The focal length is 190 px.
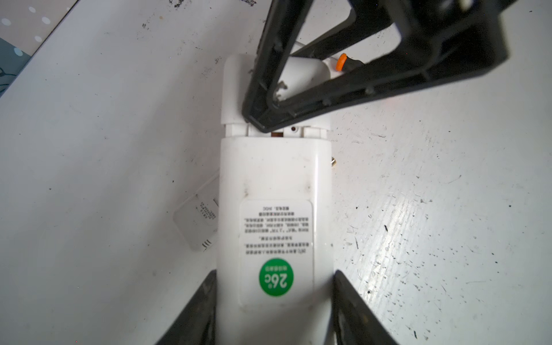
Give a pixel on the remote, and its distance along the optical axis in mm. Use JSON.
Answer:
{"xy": [273, 179], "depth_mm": 88}

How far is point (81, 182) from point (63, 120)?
0.088 m

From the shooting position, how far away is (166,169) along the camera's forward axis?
0.237 meters

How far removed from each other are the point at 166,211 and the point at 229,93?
189 mm

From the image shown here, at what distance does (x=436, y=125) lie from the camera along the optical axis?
233 millimetres

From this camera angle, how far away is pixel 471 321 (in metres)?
0.192

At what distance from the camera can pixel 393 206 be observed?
8.55 inches

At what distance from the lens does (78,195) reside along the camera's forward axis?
0.235 meters

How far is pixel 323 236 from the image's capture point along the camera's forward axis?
8.8cm

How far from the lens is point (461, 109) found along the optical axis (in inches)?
9.25

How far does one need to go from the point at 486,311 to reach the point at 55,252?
1.536ft

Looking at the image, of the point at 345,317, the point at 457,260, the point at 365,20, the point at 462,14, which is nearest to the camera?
the point at 462,14

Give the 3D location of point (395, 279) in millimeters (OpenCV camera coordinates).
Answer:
(126, 109, 203)

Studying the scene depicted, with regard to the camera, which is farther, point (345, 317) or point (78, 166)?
point (78, 166)

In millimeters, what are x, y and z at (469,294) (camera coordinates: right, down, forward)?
(198, 120, 197)

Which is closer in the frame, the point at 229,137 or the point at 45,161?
the point at 229,137

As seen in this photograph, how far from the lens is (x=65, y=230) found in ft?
0.748

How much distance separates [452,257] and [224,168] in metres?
0.256
